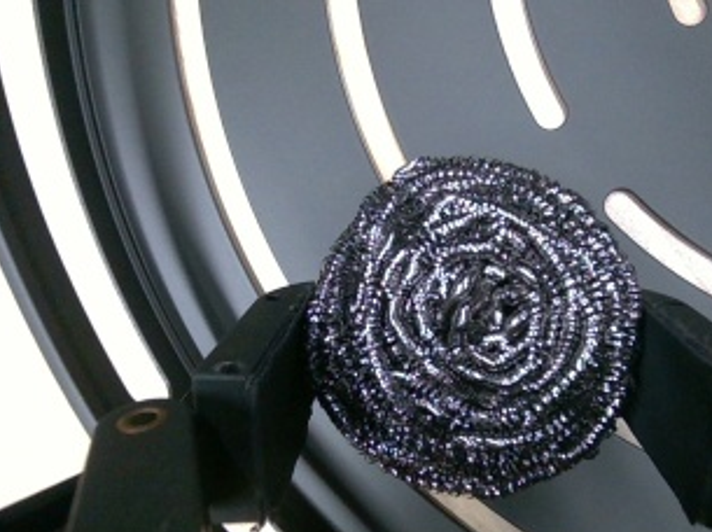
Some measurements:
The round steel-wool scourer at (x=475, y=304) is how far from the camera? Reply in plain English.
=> Measured from the camera, the round steel-wool scourer at (x=475, y=304) is 2.8 in away.
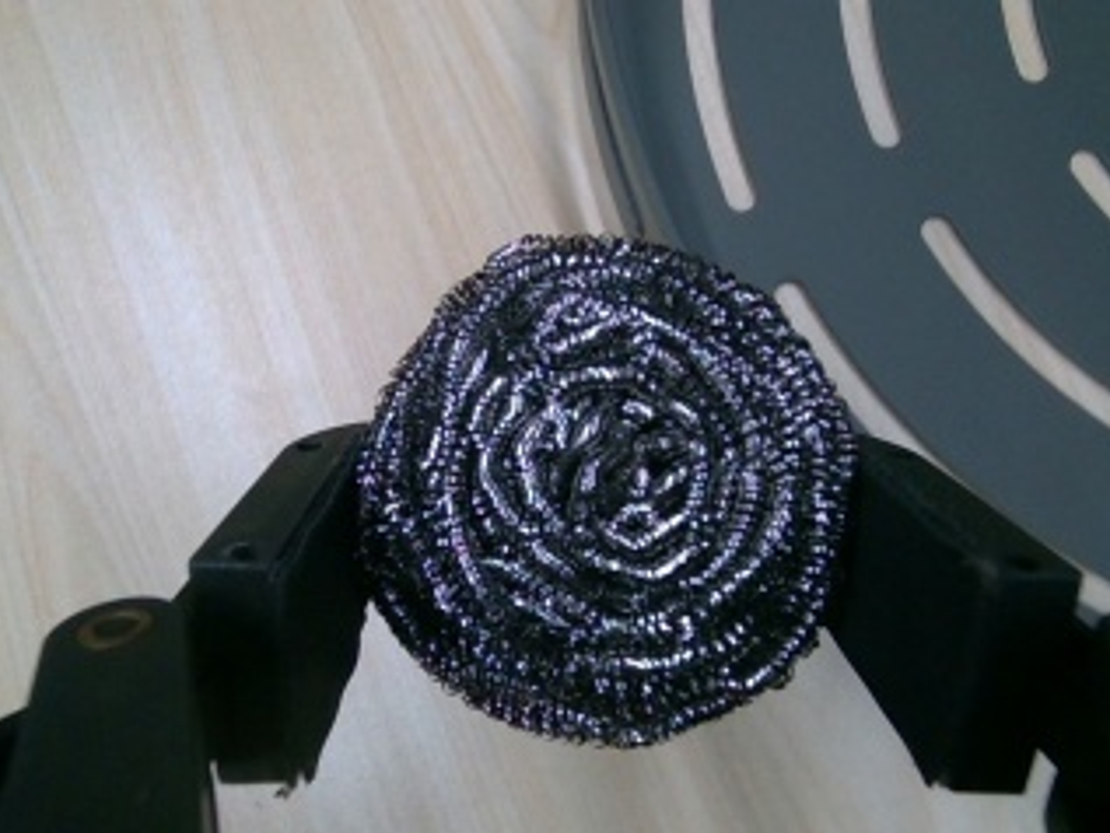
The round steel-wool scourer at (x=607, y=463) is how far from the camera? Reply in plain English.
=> Measured from the camera, the round steel-wool scourer at (x=607, y=463) is 2.9 in away.
